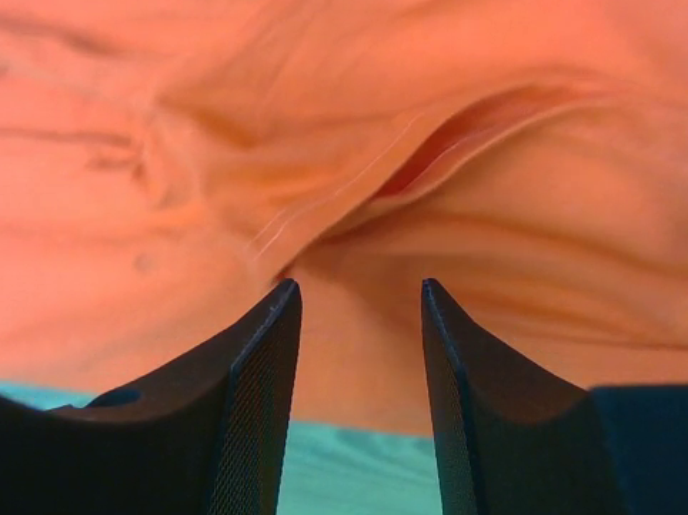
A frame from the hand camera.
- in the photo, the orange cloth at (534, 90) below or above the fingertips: above
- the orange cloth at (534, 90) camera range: 15 cm
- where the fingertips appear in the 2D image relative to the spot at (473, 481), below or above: above
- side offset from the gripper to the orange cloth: 5 cm right
